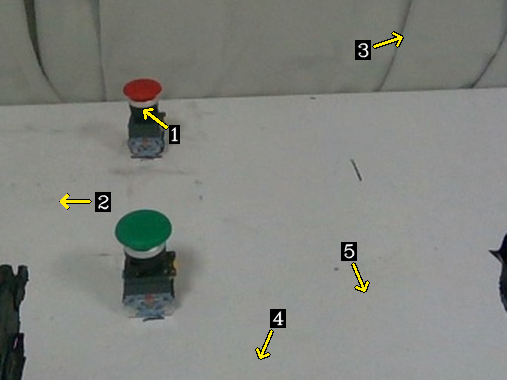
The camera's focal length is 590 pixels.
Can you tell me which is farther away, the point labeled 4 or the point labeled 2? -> the point labeled 2
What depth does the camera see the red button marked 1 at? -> about 570 mm
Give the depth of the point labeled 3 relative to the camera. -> about 681 mm
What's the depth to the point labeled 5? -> about 470 mm
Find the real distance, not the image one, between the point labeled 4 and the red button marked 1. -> about 271 mm
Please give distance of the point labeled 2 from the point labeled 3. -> about 418 mm
